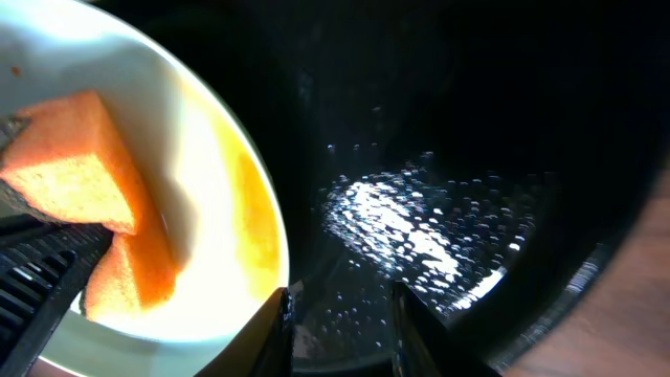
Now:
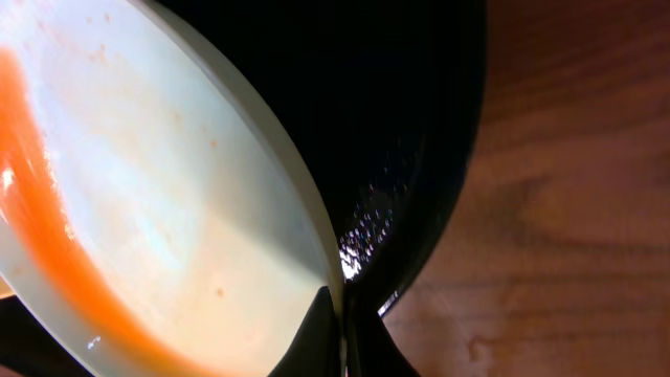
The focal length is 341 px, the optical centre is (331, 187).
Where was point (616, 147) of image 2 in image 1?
out of view
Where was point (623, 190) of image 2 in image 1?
out of view
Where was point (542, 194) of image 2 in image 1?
out of view
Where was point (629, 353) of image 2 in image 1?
out of view
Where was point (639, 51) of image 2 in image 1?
out of view
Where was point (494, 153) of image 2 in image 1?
[662, 240]
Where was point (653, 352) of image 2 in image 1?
out of view
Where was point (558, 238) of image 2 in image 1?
out of view
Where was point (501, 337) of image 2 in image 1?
out of view
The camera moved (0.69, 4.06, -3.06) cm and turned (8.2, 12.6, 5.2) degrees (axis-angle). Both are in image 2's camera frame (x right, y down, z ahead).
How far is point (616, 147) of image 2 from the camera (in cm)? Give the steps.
In image 1: out of view, so can't triangulate
Depth: about 14.8 cm
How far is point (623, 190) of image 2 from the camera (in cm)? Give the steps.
In image 1: out of view, so can't triangulate
Depth: about 15.3 cm
